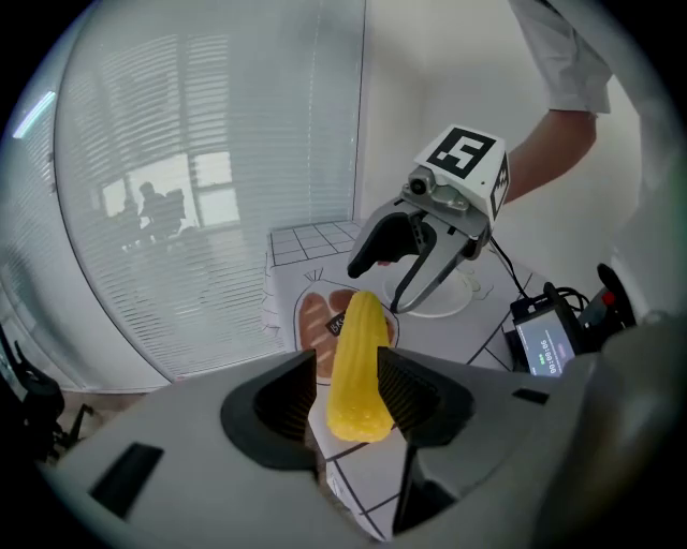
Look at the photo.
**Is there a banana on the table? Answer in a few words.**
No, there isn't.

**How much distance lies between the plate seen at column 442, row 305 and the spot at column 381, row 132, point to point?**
582 millimeters

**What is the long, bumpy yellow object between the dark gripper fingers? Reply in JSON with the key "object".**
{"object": "ear of corn"}

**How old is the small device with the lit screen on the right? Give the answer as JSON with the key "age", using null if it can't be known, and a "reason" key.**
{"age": null, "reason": "The photo doesn't show how old the device is."}

